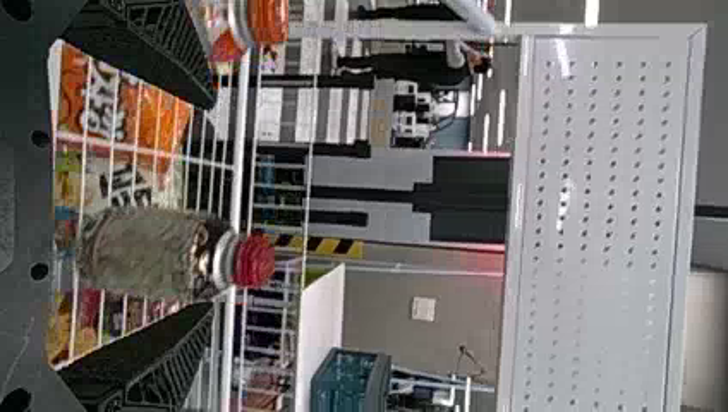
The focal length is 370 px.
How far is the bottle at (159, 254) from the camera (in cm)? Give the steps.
Real span ≈ 13.3 cm
Opposite edges: (76, 254), (273, 254)
Apparent span = 273 - 76 = 197 px
Depth = focal length · real span / apparent span = 370 · 13.3 / 197 = 25.0 cm
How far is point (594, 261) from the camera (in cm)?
41.3
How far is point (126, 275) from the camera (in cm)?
24.7
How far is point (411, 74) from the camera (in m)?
3.91
